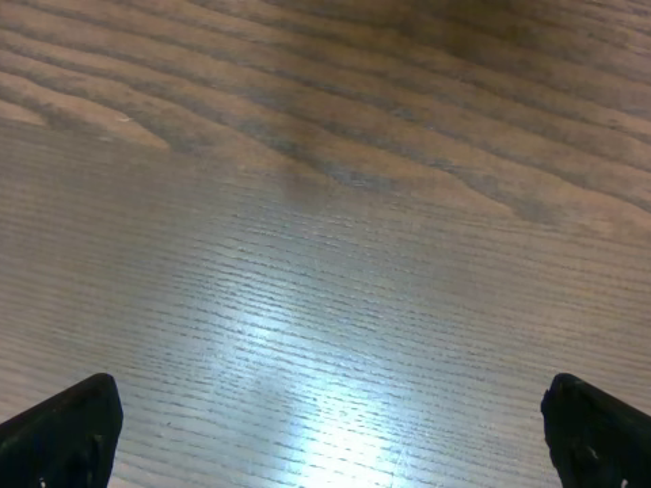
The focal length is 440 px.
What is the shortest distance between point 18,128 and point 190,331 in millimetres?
126

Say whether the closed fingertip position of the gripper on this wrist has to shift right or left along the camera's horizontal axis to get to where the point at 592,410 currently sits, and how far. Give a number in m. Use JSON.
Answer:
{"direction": "right", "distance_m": 0.048}

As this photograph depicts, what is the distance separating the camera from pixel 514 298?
207 mm

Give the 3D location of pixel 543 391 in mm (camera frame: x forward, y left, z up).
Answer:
(214, -107, -72)

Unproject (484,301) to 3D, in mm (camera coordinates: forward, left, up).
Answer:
(208, -76, -27)

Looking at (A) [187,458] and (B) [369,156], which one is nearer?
(B) [369,156]

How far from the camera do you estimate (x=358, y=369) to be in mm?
218

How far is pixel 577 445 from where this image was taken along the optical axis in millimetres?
82

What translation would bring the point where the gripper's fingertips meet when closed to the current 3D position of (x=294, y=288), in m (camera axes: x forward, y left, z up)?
(0.117, 0.014, 0.013)

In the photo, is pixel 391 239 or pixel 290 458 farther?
pixel 290 458

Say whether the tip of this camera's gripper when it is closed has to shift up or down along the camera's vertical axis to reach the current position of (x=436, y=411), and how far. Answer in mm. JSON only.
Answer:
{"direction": "down", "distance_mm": 50}

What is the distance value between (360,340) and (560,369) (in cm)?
9.8

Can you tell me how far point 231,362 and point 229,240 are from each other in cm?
6.2

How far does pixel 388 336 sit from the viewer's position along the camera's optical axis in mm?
214

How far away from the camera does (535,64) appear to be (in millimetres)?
190

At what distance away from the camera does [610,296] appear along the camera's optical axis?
0.20m

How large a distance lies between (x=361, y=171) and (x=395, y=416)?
0.404ft

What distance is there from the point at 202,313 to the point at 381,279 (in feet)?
0.29

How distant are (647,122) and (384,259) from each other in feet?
0.43

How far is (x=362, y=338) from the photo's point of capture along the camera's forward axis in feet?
0.70

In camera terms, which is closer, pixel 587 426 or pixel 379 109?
pixel 587 426

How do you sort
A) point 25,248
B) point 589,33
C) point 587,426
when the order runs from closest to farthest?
point 587,426, point 589,33, point 25,248

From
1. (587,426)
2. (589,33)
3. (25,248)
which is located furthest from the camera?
(25,248)

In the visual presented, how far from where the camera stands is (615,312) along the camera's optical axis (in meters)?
0.21

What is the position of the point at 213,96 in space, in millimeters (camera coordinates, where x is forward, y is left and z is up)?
(200, 51, 67)

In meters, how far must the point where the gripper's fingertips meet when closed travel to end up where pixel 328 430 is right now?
0.14

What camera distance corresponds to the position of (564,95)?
19.2cm
